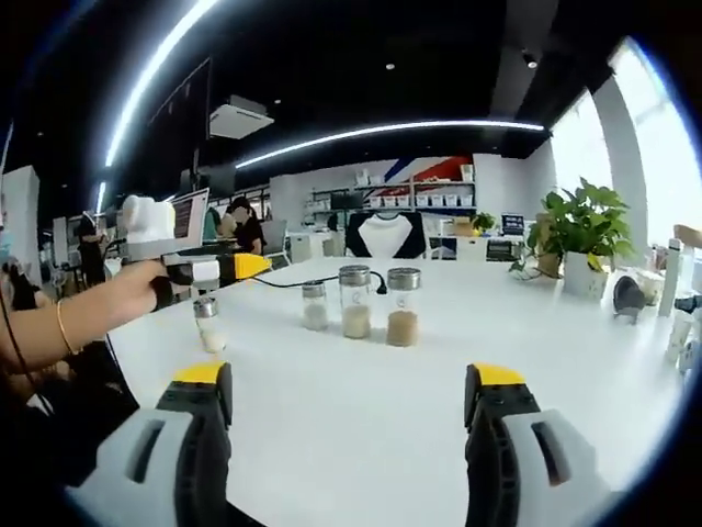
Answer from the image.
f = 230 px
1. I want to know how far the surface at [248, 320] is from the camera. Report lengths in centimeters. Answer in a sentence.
The distance between the lens and the surface at [248, 320] is 47.8cm.
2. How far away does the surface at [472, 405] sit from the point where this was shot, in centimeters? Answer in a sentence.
Seen from the camera, the surface at [472, 405] lies at a depth of 7.5cm.
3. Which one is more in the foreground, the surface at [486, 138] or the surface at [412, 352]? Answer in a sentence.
Between the surface at [486, 138] and the surface at [412, 352], the one closer to the camera is the surface at [412, 352].
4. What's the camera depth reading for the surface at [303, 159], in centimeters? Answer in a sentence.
From the viewpoint of this photo, the surface at [303, 159] is 528.3cm away.
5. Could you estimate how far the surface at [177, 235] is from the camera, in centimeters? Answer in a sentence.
Measured from the camera, the surface at [177, 235] is 74.9cm away.
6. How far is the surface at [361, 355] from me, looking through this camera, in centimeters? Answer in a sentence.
The surface at [361, 355] sits 34.1cm from the camera.
